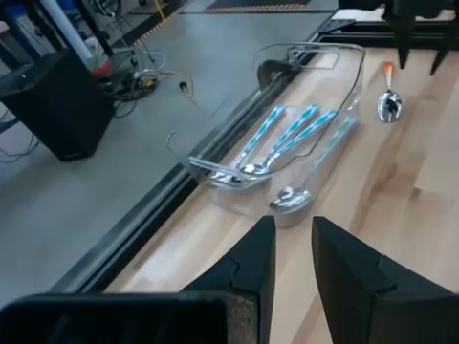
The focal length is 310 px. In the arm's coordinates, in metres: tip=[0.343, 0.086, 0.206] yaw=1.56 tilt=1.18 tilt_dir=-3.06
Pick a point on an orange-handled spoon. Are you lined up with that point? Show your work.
Orange-handled spoon: at (389, 100)
Going straight down, the gripper lands: below the picture
Offset right in the picture ~ 0.140 m
Offset up in the picture ~ 0.352 m
Picture right, in the arm's axes = (cos(yaw), sin(yaw)) = (cos(1.56), sin(1.56)) = (0.011, 1.000)
Picture up, in the arm's axes = (-sin(yaw), cos(yaw)) = (-1.000, 0.011)
Move = offset right * picture right + offset up * picture up = 0.140 * (0.011, 1.000) + 0.352 * (-1.000, 0.011) = (-0.350, 0.144) m
Goal = tip + move = (0.343, 0.086) + (-0.350, 0.144) = (-0.007, 0.230) m
Length of the move = sqrt((-0.350)**2 + 0.144**2) = 0.378 m
Lined up (within 0.02 m)? 0.378 >= 0.02, so no
